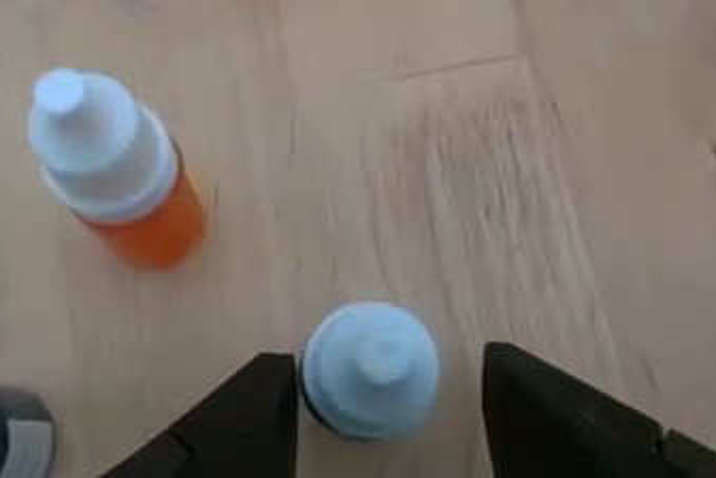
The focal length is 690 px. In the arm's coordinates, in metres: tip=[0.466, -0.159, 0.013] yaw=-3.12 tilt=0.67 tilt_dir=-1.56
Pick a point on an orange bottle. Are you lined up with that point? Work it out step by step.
Orange bottle: pixel (105, 150)
Going straight down, the gripper lands at: (392, 368)
Gap right in the image: about -0.039 m
Gap up in the image: about 0.022 m
Image right, in the arm's axes = (cos(yaw), sin(yaw)) = (cos(-3.12), sin(-3.12)) = (-1.000, -0.022)
Image up, in the arm's axes = (-sin(yaw), cos(yaw)) = (0.022, -1.000)
Move = gap right * image right + gap up * image up = -0.039 * (-1.000, -0.022) + 0.022 * (0.022, -1.000) = (0.039, -0.021) m
New position = tip + move = (0.466, -0.159) + (0.039, -0.021) = (0.505, -0.180) m
Distance to move = sqrt(0.039^2 + (-0.021)^2) = 0.044 m
Lined up (within 0.02 m)? 0.044 >= 0.02, so no
